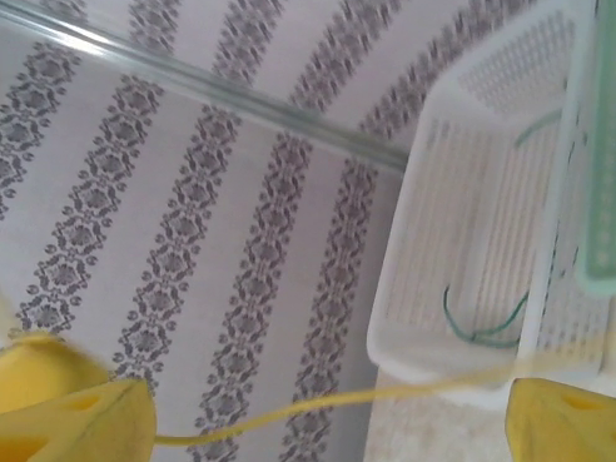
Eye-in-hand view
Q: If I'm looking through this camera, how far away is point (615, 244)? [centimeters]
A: about 33.0 centimeters
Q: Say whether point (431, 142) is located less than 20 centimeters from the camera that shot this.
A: no
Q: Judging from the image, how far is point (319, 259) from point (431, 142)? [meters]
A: about 0.319 meters
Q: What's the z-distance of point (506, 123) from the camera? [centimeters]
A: about 58.2 centimeters
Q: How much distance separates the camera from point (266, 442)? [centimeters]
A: about 73.1 centimeters
